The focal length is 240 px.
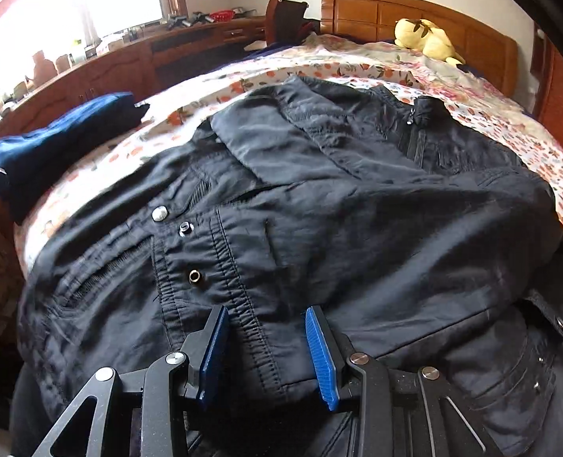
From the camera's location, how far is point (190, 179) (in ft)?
0.662

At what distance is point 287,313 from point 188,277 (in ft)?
0.185

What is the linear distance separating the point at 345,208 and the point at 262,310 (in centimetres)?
7.9

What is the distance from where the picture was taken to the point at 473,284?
118 millimetres

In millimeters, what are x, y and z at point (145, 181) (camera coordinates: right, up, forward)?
(-129, 48, 209)

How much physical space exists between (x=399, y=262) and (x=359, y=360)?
0.082 metres

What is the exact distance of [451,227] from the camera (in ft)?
0.451

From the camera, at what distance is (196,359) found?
69mm

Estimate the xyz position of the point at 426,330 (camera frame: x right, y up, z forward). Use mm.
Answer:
(74, -49, 101)

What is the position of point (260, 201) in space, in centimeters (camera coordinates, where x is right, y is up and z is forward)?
(-1.3, 1.8, 16.2)

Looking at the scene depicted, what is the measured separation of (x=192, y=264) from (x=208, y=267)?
10 mm

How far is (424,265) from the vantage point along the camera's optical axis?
0.126 metres

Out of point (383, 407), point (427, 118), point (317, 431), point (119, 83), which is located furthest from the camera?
point (119, 83)

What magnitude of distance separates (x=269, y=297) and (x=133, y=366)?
8.5 cm

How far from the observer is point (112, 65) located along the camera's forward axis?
74.3 centimetres

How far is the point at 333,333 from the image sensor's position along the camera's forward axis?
0.292 ft

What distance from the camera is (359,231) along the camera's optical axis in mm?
144

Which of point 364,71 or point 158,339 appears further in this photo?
point 364,71

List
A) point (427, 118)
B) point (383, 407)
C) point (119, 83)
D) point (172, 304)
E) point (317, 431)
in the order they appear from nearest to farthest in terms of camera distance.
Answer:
1. point (383, 407)
2. point (317, 431)
3. point (172, 304)
4. point (427, 118)
5. point (119, 83)

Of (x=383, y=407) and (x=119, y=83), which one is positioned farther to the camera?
(x=119, y=83)

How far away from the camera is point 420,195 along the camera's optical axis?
0.149 meters

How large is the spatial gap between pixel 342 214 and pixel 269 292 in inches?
2.57

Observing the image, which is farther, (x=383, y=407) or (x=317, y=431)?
(x=317, y=431)
